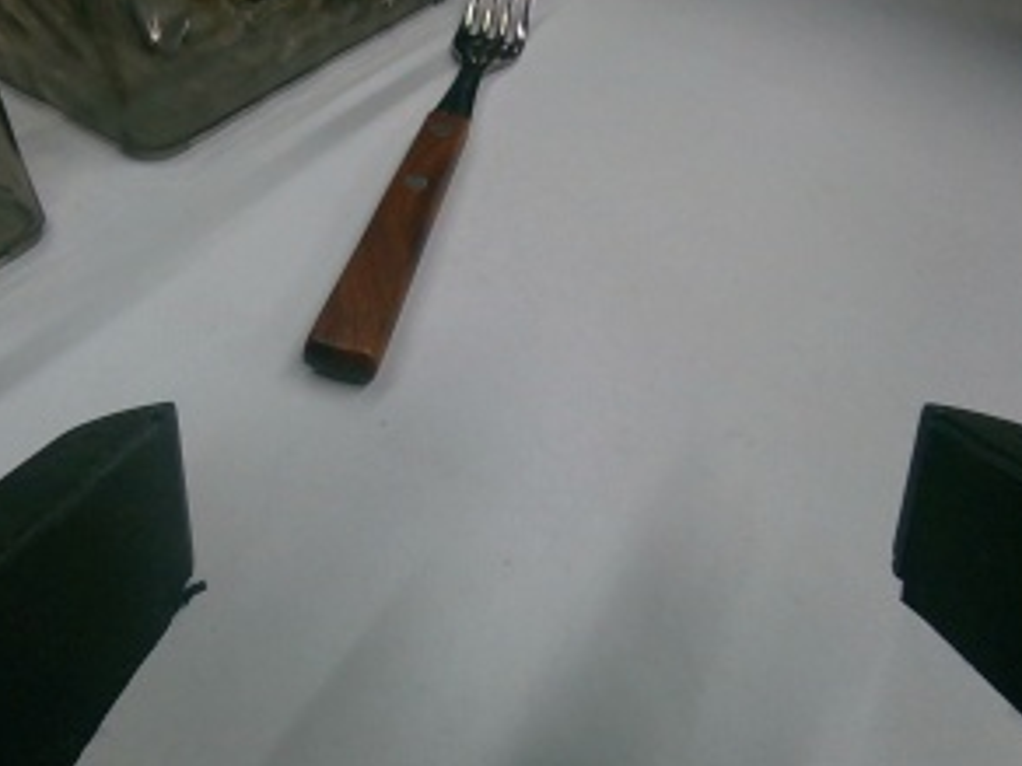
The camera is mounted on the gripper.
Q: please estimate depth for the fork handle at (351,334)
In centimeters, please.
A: 16.5
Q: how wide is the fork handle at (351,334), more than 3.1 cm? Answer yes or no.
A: no
